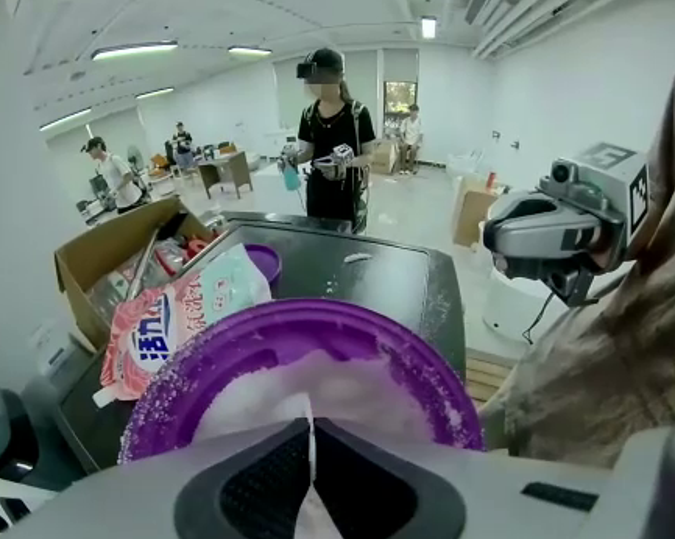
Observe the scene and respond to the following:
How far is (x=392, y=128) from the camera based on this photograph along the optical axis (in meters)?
4.47

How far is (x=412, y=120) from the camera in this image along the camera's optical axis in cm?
428.9

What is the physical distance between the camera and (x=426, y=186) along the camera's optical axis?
4.06 metres

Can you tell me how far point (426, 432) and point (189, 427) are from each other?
0.477ft

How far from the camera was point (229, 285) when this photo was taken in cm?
28.3

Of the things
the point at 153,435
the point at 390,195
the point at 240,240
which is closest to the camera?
the point at 153,435

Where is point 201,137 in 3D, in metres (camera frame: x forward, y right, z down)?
(4.467, -2.899, -3.053)

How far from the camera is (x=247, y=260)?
1.068 ft

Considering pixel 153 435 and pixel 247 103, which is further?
pixel 247 103

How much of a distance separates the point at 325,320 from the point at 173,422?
111mm

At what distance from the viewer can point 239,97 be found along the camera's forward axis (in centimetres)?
423.7

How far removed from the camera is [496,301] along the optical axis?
1537 millimetres

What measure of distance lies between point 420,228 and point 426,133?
2.75 metres

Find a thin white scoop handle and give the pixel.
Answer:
(312, 452)

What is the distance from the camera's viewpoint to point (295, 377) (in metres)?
0.15

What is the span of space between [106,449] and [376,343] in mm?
351

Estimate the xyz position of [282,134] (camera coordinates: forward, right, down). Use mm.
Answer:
(4787, -1113, -2984)

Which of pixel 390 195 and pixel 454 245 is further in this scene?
pixel 390 195
